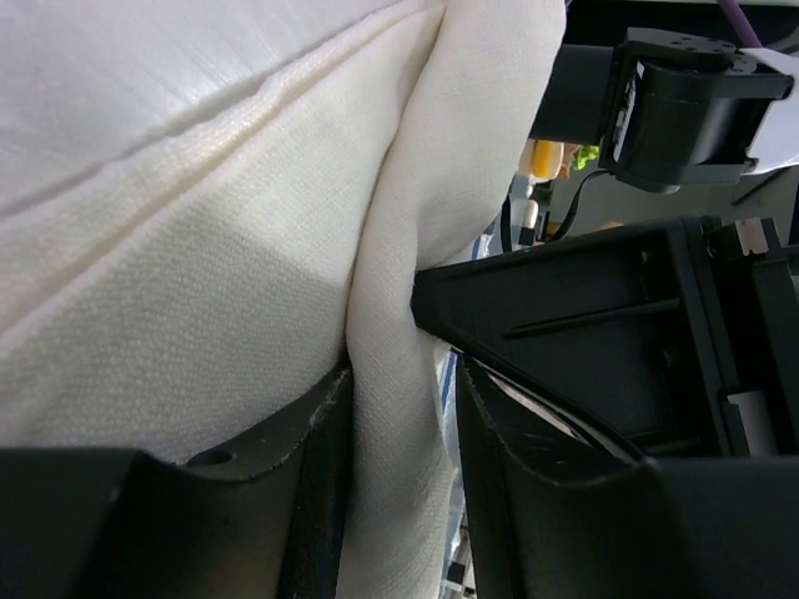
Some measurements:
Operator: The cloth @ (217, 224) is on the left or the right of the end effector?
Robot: Left.
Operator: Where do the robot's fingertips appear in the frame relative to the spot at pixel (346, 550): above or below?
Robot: Above.
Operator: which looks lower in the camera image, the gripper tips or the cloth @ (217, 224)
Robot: The gripper tips.
